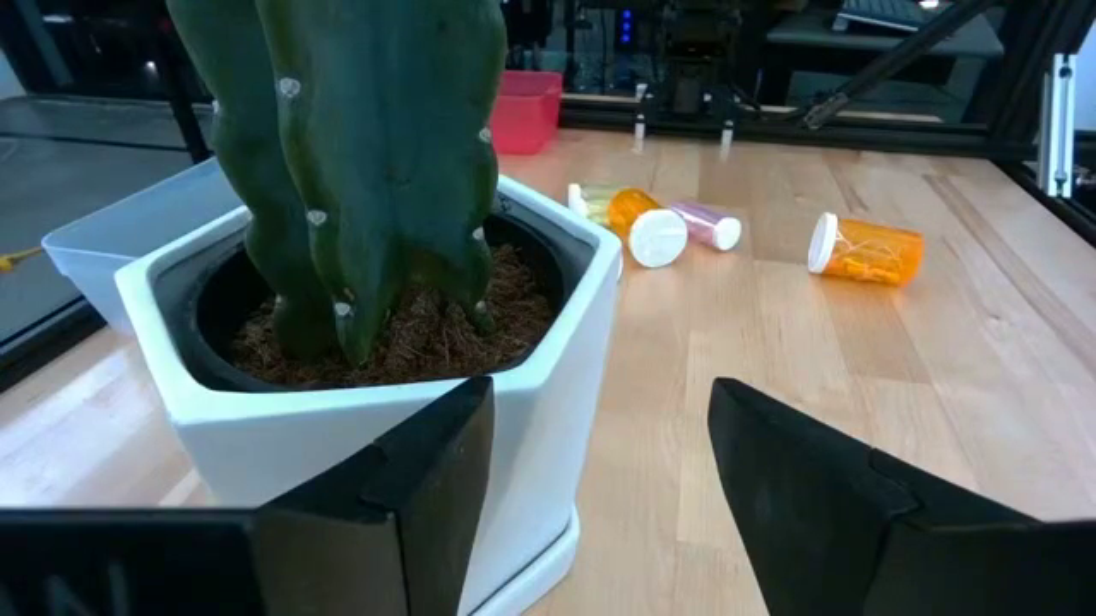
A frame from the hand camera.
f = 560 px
If the image is cropped to the columns between its left edge and the white cap at (660, 231)'s center, is the small orange bottle at (862, 250)'s center inside the crop?
(A) no
(B) yes
-> A
Which way should the wrist shift in the image, left or right, to go from hovering above the small orange bottle at (862, 250) to hovering above the white cap at (660, 231)?
(A) left
(B) right
-> A
